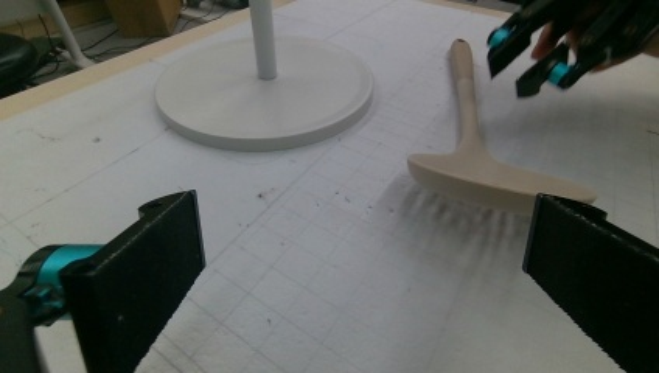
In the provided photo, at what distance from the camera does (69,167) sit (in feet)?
0.800

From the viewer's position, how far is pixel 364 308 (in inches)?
6.71

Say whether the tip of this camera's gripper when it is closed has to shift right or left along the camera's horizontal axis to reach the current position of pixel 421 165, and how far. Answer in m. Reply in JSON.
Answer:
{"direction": "right", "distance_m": 0.047}

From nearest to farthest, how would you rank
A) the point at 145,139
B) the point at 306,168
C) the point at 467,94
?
the point at 306,168
the point at 145,139
the point at 467,94

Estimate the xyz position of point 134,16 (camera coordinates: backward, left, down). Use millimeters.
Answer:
(-1895, 1100, -962)

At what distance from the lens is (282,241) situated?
7.87 inches

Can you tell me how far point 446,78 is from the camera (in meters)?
0.373

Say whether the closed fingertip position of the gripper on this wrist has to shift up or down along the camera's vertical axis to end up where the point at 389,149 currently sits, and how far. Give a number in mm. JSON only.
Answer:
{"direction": "up", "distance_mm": 35}

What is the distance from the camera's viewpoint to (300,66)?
13.94 inches

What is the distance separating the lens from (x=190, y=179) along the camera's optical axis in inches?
9.38

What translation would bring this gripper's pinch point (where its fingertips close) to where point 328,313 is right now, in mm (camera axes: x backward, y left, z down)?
(-56, 10, 57)

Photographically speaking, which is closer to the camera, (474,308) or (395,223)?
(474,308)

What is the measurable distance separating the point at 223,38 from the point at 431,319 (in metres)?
0.433

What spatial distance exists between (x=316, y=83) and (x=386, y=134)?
0.093 meters

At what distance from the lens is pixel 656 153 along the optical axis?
27.7 centimetres

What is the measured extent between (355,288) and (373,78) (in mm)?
259

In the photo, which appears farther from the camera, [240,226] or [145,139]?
[145,139]

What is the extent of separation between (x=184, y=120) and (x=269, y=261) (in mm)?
154

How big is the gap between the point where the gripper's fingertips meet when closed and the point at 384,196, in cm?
12.2

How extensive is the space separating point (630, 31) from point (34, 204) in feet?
1.328

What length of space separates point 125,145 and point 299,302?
197 mm

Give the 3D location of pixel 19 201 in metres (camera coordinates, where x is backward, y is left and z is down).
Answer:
(-0.217, 0.201, 0.010)

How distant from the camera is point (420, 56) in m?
0.414

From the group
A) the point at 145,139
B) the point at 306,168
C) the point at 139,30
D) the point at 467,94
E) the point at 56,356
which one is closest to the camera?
the point at 56,356

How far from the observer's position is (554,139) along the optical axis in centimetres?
28.9

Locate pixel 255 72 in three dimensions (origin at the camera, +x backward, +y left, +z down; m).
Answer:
(-0.340, 0.073, -0.115)
